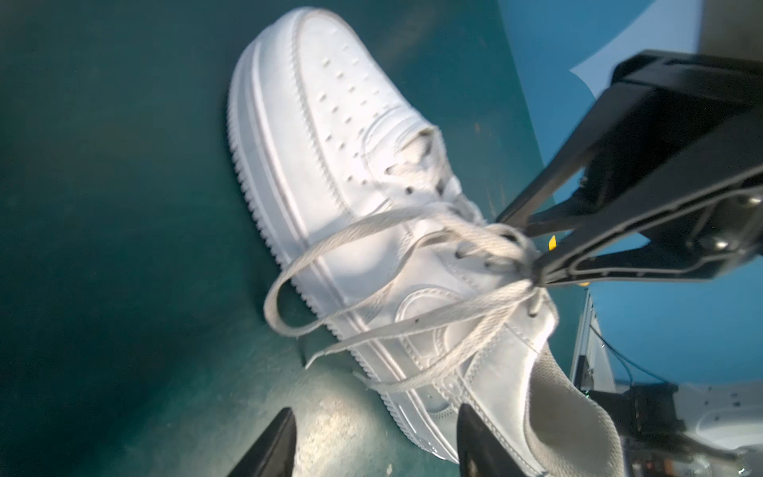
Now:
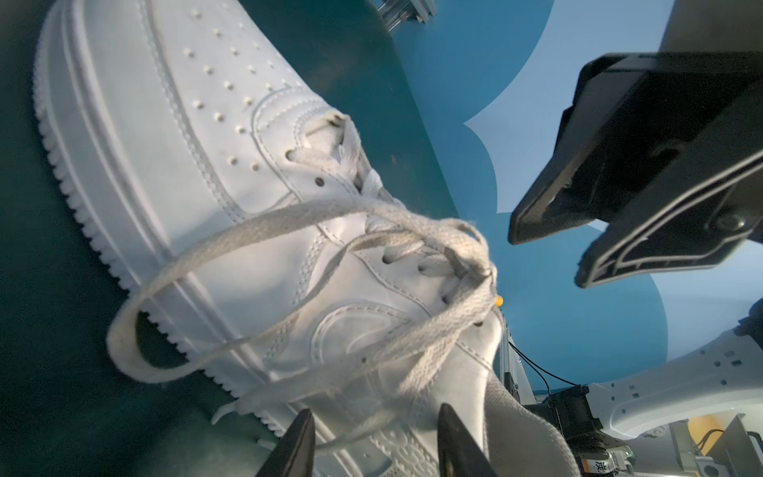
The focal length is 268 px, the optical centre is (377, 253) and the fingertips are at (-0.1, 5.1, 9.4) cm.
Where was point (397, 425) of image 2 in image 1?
[454, 379]
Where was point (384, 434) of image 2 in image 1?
[444, 384]
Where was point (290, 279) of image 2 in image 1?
[385, 263]
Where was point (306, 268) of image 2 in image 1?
[400, 253]
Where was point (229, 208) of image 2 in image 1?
[347, 212]
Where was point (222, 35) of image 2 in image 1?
[342, 75]
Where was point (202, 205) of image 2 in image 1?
[328, 211]
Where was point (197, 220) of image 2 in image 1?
[325, 221]
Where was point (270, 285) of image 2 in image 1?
[370, 267]
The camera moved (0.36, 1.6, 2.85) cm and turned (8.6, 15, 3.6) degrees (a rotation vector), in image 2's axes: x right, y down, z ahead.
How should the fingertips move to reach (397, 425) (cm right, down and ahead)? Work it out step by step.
In image 1: (454, 379)
Lens distortion: small
With the camera's turn undone = (454, 379) rotated by (-8.6, -15, -3.6) degrees = (394, 422)
Disparity in x = 394 - 397 = -3 px, too small to triangulate
Estimated depth: about 9.4 cm
Right of the camera: about 0.7 cm
Down from the camera: about 5.6 cm
Offset = (right, down, depth) - fingertips = (0.7, 5.6, 9.4) - (-0.1, 5.1, 9.4) = (0.8, 0.5, 0.0) cm
Between the fingers? yes
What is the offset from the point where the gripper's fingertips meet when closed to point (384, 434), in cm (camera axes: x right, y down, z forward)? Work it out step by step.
In image 1: (444, 384)
Lens distortion: small
With the camera's turn undone = (444, 384) rotated by (-8.6, -15, -3.6) degrees = (385, 430)
Disparity in y = 430 - 434 = -4 px, too small to triangulate
Estimated depth: about 9.6 cm
Right of the camera: about 0.3 cm
Down from the camera: about 6.1 cm
Offset = (right, down, depth) - fingertips = (0.3, 6.1, 9.6) - (-0.1, 5.1, 9.4) = (0.4, 1.0, 0.2) cm
Between the fingers? yes
